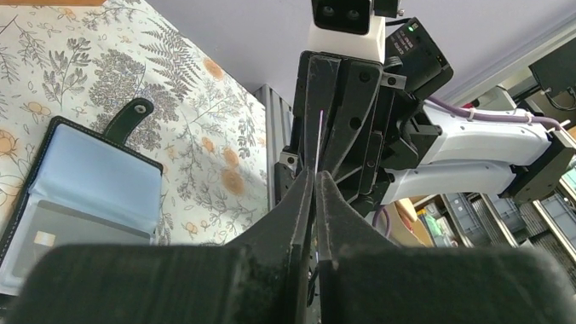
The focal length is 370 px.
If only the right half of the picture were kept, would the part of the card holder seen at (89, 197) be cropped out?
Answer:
Yes
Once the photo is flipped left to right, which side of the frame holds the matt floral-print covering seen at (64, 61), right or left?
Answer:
Right
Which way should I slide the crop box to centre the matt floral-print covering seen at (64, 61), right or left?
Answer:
Left
